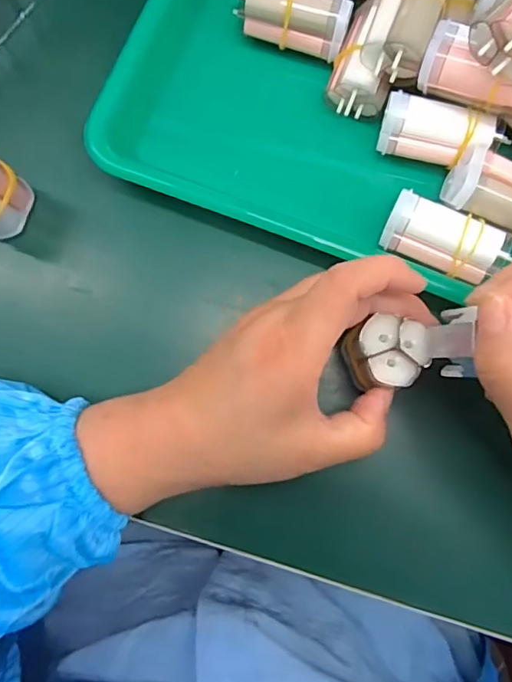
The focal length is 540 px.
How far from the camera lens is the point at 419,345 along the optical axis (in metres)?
0.25

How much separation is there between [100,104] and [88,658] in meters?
0.33

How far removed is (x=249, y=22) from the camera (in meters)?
0.31

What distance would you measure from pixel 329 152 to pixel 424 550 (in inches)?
9.66

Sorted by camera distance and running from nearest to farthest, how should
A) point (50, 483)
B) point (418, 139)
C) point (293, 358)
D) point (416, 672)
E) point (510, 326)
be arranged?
1. point (510, 326)
2. point (293, 358)
3. point (50, 483)
4. point (418, 139)
5. point (416, 672)

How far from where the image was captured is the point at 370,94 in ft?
0.99

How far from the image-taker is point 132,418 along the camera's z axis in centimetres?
25.9

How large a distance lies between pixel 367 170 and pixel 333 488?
19.6 cm

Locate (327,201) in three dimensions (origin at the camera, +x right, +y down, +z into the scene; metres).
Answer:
(0.046, -0.089, 0.339)

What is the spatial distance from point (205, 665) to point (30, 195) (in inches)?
11.35

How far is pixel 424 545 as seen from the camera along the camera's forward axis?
31.6 cm

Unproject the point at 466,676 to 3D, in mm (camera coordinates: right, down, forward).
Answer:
(155, 245, 406)

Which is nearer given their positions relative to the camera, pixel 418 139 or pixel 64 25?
pixel 418 139

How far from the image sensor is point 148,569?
1.442 ft

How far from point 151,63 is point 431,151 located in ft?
0.56

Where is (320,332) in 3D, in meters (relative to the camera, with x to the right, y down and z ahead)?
(0.027, -0.004, 0.222)

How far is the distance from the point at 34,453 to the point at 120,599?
0.702 ft

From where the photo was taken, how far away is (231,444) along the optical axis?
0.784 ft

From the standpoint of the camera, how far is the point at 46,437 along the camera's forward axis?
0.26m

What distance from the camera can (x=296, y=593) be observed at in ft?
1.38

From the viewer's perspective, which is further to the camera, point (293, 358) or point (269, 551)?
point (269, 551)

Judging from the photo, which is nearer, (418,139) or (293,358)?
(293,358)

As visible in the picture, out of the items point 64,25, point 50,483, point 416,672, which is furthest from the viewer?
point 416,672
